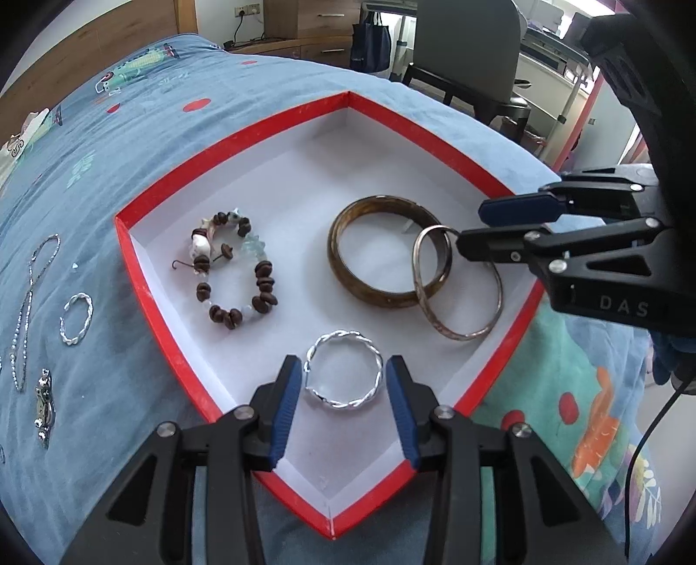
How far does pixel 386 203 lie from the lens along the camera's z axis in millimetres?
167

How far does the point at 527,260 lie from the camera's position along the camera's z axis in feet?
0.30

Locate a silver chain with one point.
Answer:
[26,304]

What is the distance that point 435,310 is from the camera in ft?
0.46

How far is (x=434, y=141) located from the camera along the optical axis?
16.1cm

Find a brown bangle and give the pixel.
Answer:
[387, 252]

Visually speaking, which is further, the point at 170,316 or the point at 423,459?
the point at 170,316

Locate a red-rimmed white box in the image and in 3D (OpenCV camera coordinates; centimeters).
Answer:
[144,278], at (-10.7, -0.7, 11.3)

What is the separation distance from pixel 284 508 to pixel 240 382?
0.07 metres

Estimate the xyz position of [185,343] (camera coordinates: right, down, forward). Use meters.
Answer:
(-0.078, 0.025, 0.113)

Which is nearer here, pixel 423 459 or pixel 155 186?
pixel 423 459

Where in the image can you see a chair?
[466, 48]

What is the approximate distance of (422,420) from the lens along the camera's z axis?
0.238 ft

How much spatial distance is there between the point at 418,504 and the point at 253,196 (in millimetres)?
207

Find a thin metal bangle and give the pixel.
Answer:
(457,283)

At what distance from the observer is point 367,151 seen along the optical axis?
0.651 ft

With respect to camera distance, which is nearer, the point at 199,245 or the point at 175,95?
the point at 199,245

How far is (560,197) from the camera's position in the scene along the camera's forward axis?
4.28 inches

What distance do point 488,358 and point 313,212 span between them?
0.13 m

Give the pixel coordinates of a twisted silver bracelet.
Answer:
(344, 374)

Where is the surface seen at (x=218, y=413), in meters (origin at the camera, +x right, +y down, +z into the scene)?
(-0.049, 0.047, 0.088)

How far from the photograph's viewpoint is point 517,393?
11.4cm

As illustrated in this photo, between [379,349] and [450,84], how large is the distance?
0.97 meters
